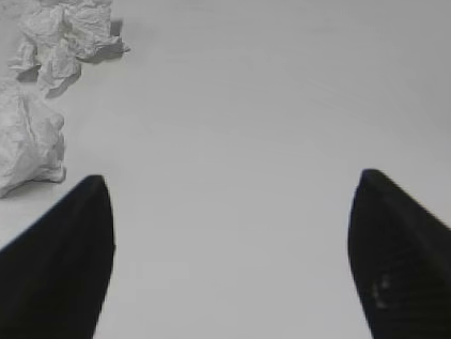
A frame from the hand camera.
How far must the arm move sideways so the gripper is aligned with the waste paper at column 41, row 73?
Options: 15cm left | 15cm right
15cm left
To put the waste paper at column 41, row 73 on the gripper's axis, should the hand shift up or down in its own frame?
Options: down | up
down
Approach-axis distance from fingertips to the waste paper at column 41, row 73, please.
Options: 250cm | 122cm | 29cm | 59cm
29cm
